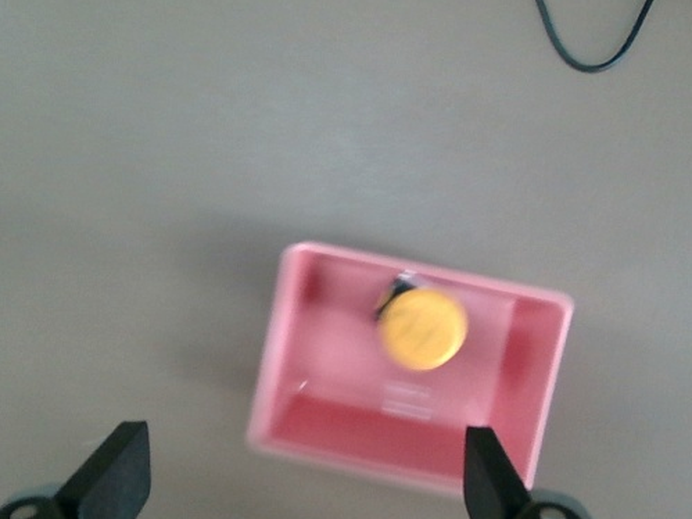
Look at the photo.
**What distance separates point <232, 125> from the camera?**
Point <232, 125> appears at a camera distance of 33.5 cm.

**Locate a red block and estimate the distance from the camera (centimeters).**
I can't tell, because I don't see any red block.

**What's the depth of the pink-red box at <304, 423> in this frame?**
As far as I can tell, the pink-red box at <304, 423> is 31.3 cm from the camera.

